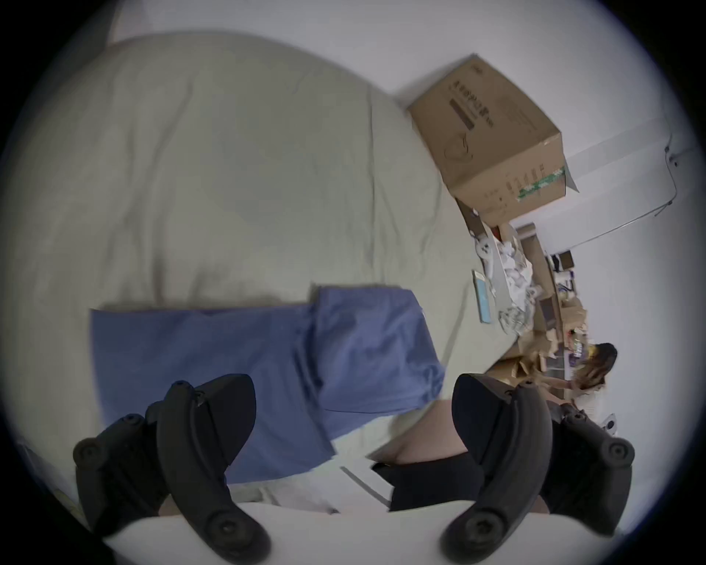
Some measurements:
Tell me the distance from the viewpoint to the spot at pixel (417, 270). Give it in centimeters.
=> Approx. 37.5 centimeters.
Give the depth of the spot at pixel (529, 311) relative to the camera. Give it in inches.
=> Approx. 28.0 inches.
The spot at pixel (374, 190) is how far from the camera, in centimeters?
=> Approx. 36.7 centimeters.
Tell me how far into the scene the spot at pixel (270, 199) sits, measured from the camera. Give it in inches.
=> Approx. 9.2 inches.
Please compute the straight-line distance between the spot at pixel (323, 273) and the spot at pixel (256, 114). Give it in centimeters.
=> Approx. 29.6 centimeters.
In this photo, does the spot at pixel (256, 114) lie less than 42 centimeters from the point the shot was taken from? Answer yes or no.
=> Yes.
